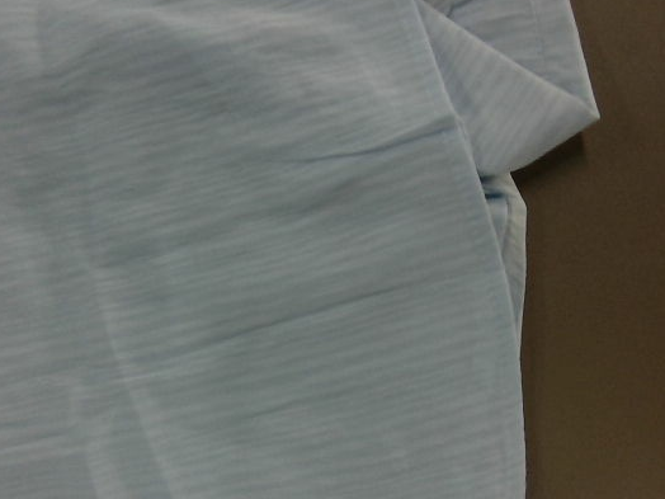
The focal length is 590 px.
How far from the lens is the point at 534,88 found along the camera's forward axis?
0.22m

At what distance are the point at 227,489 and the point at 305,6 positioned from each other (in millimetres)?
194

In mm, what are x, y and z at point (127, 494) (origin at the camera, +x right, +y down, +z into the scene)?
(-82, 98, 237)

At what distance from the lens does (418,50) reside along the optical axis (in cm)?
22.7

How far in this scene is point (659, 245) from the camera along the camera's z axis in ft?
0.72

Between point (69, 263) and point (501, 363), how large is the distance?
178mm

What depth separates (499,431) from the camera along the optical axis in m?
0.22

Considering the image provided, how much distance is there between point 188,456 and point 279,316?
66mm

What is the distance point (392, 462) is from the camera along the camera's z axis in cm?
22.5

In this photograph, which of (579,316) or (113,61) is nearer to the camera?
(579,316)

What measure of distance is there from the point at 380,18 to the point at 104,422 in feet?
0.64

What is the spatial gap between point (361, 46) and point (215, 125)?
0.219 feet

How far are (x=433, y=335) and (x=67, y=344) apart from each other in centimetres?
14.8

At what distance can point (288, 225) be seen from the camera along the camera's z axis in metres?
0.23

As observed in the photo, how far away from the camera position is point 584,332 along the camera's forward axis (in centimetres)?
22.1

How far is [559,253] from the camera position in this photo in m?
0.22

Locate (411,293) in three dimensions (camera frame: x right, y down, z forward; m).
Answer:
(0.031, 0.017, 0.226)

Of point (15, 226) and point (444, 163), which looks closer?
point (444, 163)

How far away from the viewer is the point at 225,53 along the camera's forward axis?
0.775 ft

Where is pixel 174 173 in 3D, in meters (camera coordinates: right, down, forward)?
(-0.065, -0.031, 0.239)
